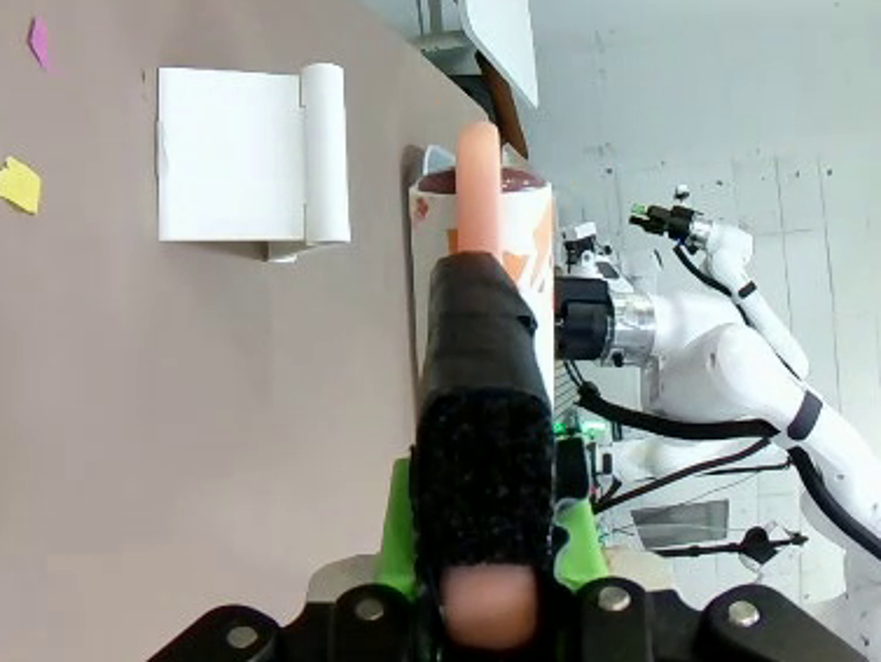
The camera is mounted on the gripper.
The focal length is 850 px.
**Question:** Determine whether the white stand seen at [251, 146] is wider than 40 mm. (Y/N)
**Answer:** Y

